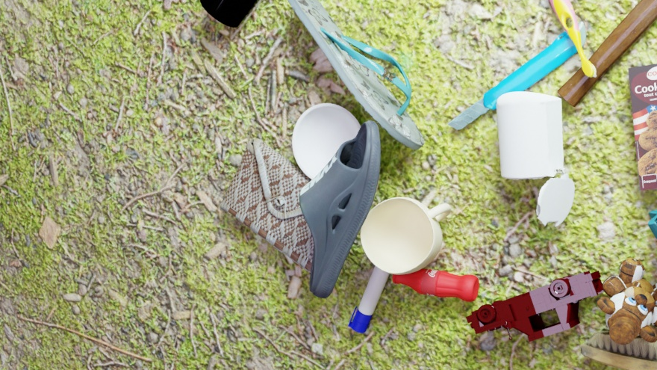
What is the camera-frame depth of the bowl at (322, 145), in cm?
94.3
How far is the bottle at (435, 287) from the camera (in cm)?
93.3
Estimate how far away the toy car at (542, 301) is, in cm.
87.0
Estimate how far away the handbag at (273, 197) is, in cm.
99.0
